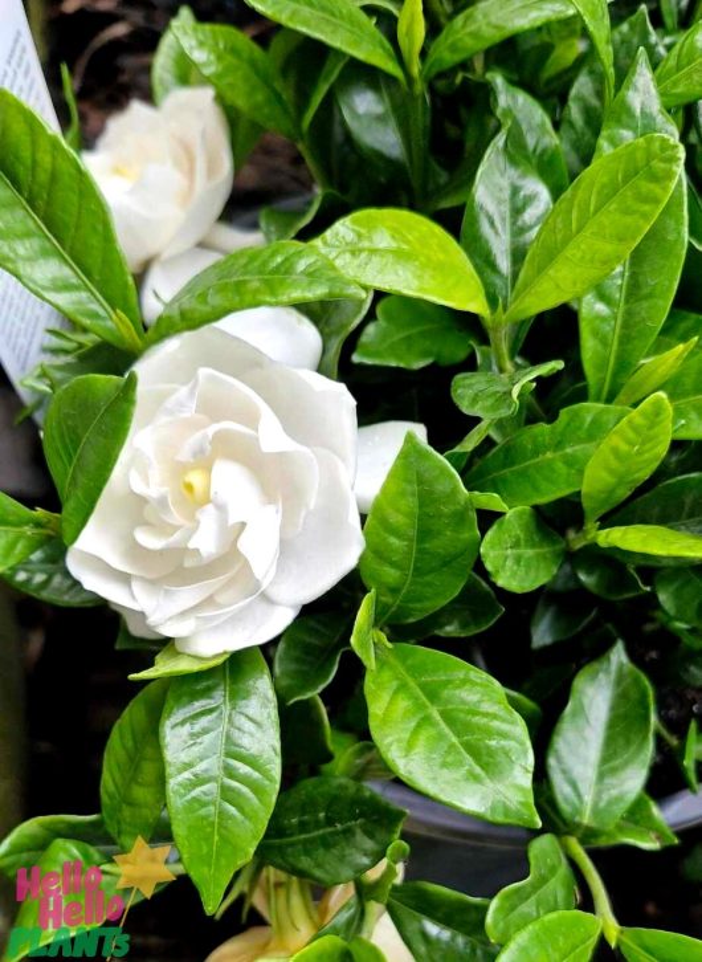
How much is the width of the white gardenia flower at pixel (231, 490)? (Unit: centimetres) Around 8.5 centimetres.
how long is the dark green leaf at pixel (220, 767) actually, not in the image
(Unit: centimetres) Around 6.3 centimetres.
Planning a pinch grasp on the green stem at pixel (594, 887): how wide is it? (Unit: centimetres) Around 0.4 centimetres.
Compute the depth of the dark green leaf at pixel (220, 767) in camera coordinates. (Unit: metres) Around 0.357 metres.
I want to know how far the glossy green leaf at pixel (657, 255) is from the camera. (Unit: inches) Around 15.0 inches.
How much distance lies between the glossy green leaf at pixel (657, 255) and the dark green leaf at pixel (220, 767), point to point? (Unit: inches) Around 6.7 inches.
